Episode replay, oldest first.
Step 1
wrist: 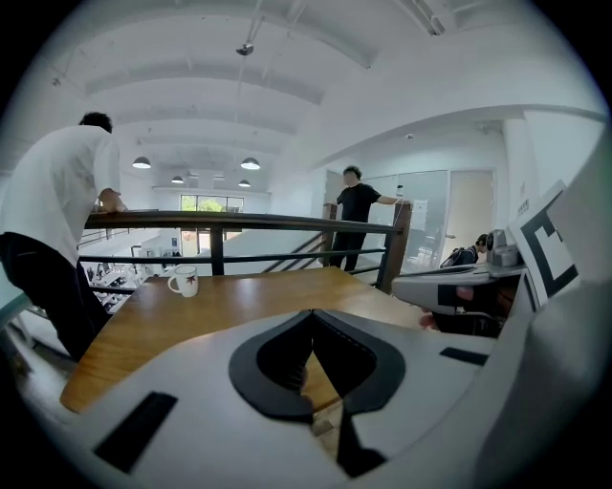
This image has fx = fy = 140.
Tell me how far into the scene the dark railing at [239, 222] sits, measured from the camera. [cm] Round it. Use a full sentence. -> Seen from the camera, the dark railing at [239, 222] lies at a depth of 64 cm.
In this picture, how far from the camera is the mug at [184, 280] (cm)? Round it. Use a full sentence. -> Seen from the camera, the mug at [184, 280] lies at a depth of 38 cm.
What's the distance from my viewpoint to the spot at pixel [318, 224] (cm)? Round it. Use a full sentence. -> As far as I can tell, the spot at pixel [318, 224] is 84 cm from the camera.
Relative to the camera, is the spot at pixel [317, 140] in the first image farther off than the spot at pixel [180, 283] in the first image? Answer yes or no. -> Yes
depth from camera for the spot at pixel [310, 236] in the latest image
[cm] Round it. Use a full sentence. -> The depth of the spot at pixel [310, 236] in the latest image is 253 cm.
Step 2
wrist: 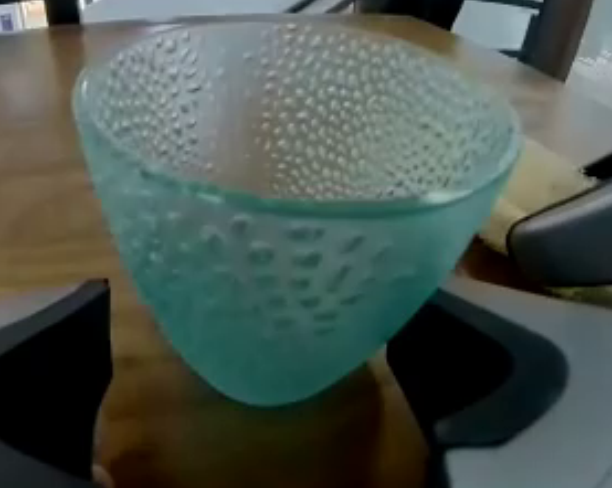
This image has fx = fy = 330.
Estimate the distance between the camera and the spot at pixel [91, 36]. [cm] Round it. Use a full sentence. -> Measured from the camera, the spot at pixel [91, 36] is 31 cm away.
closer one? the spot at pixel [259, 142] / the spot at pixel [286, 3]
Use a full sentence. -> Depth-wise, of the spot at pixel [259, 142] and the spot at pixel [286, 3], the nearer is the spot at pixel [259, 142].
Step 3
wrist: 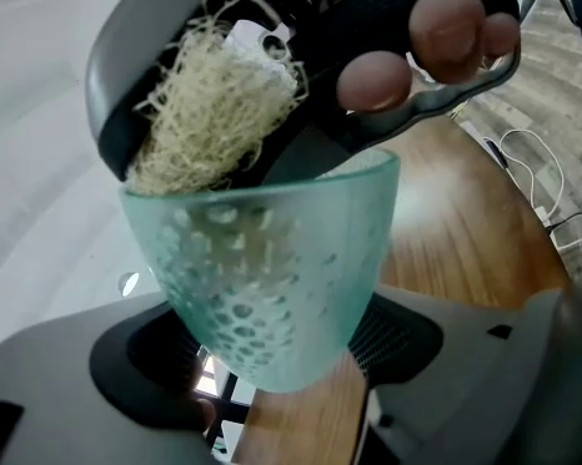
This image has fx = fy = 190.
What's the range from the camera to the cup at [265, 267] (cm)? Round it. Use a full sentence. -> From the lens, the cup at [265, 267] is about 4 cm away.
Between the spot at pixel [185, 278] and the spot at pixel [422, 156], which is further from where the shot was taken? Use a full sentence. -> As for the spot at pixel [422, 156] and the spot at pixel [185, 278], the farther away is the spot at pixel [422, 156].
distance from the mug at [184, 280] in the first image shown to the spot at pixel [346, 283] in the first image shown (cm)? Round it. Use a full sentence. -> distance from the mug at [184, 280] in the first image shown to the spot at pixel [346, 283] in the first image shown is roughly 67 cm
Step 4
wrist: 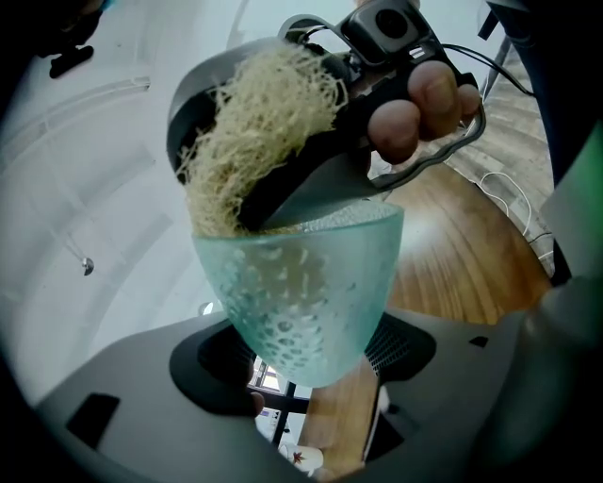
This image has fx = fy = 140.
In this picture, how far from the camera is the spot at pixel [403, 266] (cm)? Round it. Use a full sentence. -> Measured from the camera, the spot at pixel [403, 266] is 28 cm away.
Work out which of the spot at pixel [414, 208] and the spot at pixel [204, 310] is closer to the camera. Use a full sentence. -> Looking at the spot at pixel [414, 208] and the spot at pixel [204, 310], what sits nearer the lens is the spot at pixel [414, 208].
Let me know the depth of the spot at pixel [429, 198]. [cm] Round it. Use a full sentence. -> Along the camera's viewing axis, the spot at pixel [429, 198] is 26 cm out.
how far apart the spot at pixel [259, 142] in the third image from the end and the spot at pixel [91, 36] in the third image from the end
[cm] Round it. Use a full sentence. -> As the crow flies, the spot at pixel [259, 142] in the third image from the end to the spot at pixel [91, 36] in the third image from the end is 38 cm.
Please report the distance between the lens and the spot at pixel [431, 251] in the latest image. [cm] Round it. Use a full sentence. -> From where the picture was taken, the spot at pixel [431, 251] in the latest image is about 22 cm away.
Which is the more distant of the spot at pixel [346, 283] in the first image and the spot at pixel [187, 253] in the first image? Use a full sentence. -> Of the spot at pixel [346, 283] in the first image and the spot at pixel [187, 253] in the first image, the one sitting further away is the spot at pixel [187, 253] in the first image.
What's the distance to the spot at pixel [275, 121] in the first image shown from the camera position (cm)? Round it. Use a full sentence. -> The range from the camera to the spot at pixel [275, 121] in the first image shown is 295 cm.
